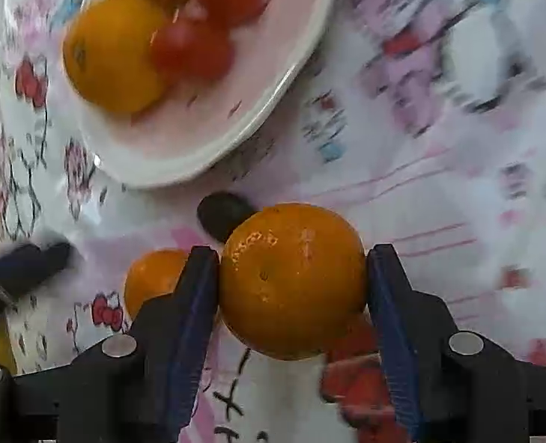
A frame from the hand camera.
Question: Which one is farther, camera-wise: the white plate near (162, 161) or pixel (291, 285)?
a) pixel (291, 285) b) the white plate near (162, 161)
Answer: b

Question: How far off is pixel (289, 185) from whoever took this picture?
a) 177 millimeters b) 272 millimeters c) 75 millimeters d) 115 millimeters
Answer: a

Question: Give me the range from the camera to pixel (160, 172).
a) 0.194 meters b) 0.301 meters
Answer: a

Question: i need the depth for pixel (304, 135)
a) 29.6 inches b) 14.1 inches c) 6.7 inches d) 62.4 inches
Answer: c

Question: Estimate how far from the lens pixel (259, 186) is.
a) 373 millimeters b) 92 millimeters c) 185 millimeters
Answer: c

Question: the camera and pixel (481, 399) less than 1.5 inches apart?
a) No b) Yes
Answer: a

